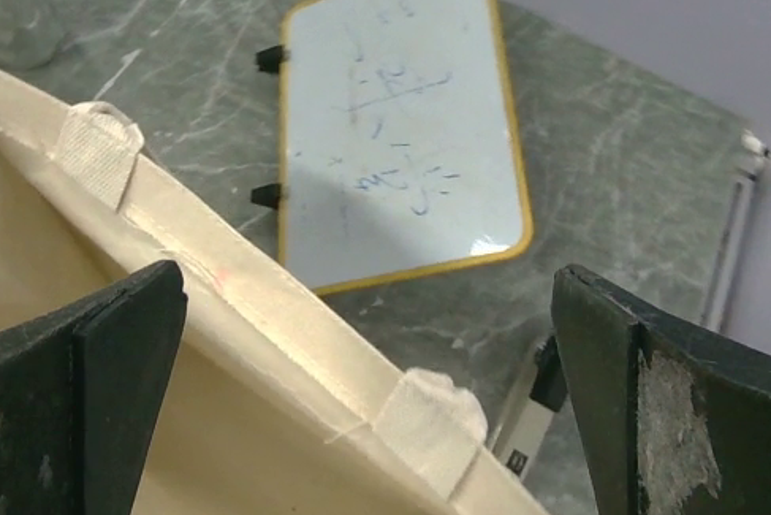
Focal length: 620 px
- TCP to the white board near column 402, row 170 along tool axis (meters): 0.253
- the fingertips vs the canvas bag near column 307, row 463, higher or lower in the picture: higher
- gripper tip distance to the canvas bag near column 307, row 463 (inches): 14.8
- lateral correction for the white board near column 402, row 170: right
